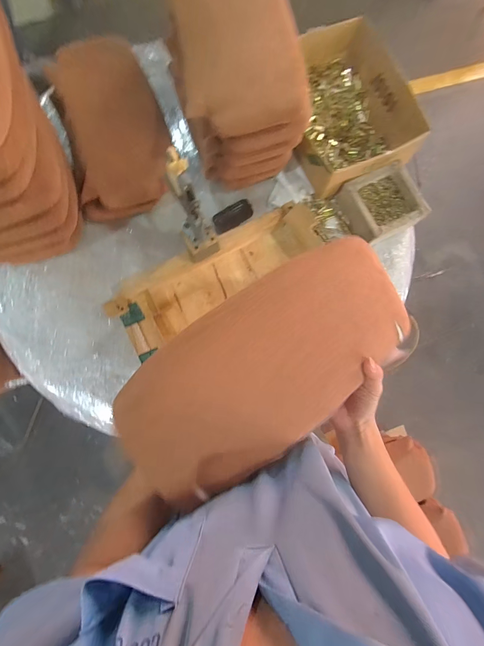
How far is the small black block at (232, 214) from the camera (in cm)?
74.4
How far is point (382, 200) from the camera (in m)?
0.708
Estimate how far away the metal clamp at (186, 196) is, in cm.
53.6
